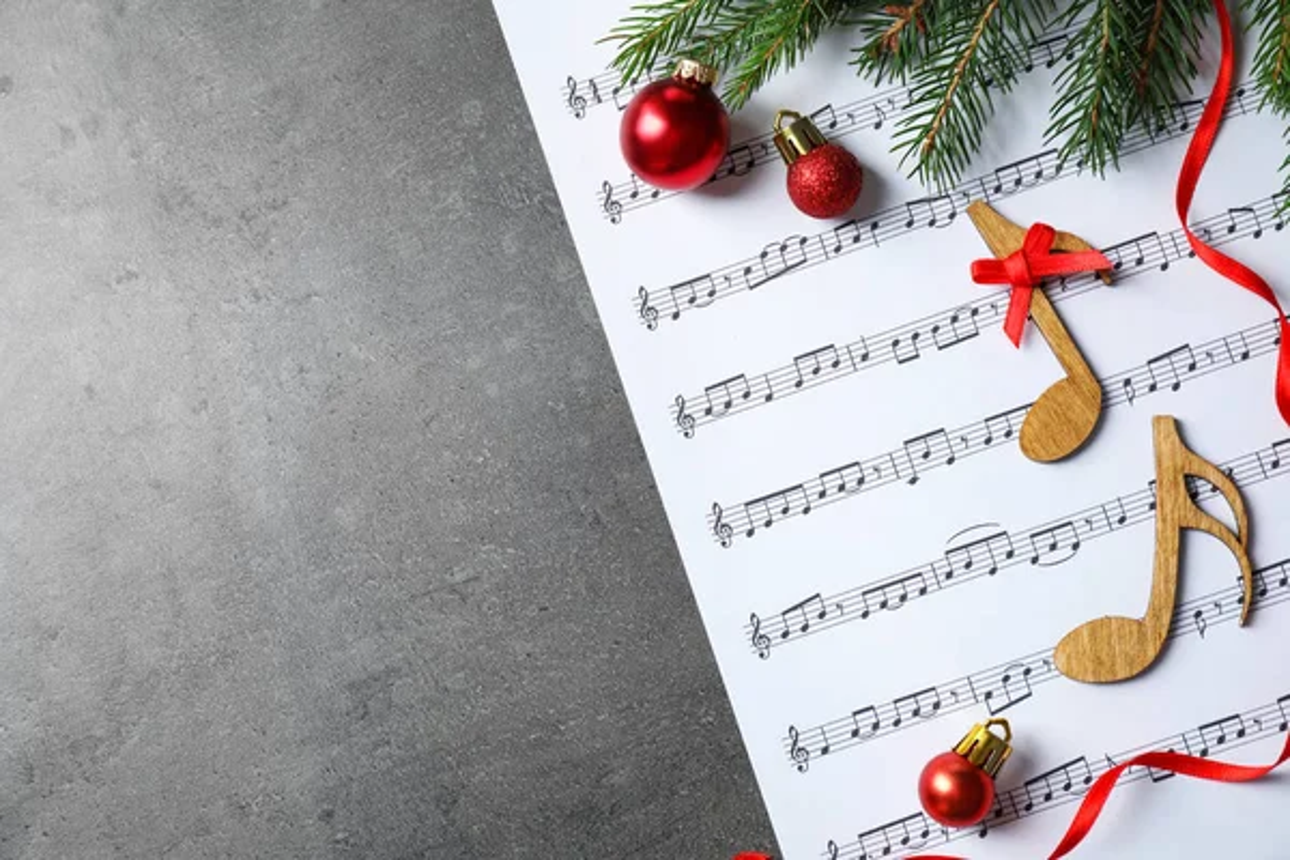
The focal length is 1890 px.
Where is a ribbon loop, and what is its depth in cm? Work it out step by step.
Location: (1033, 271)
Edges: (977, 282), (1099, 252)
Size in pixels = sqrt((1099 - 977)**2 + (282 - 252)**2) = 126 px
True size ~ 3.5 cm
Distance = focal length * true size / size in pixels = 1890 * 3.5 / 126 = 52.5 cm
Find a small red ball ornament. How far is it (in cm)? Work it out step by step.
Location: (676, 130)
Edges: (656, 185), (699, 63)
Size in pixels = sqrt((699 - 656)**2 + (185 - 63)**2) = 129 px
True size ~ 3.5 cm
Distance = focal length * true size / size in pixels = 1890 * 3.5 / 129 = 51.3 cm
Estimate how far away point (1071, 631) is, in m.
0.53
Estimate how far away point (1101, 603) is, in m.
0.53
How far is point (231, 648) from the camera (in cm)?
56.0
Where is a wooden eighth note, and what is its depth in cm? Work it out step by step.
Location: (1172, 517)
Edges: (1099, 682), (1211, 463)
Size in pixels = sqrt((1211 - 1099)**2 + (682 - 463)**2) = 246 px
True size ~ 6.9 cm
Distance = focal length * true size / size in pixels = 1890 * 6.9 / 246 = 53.0 cm
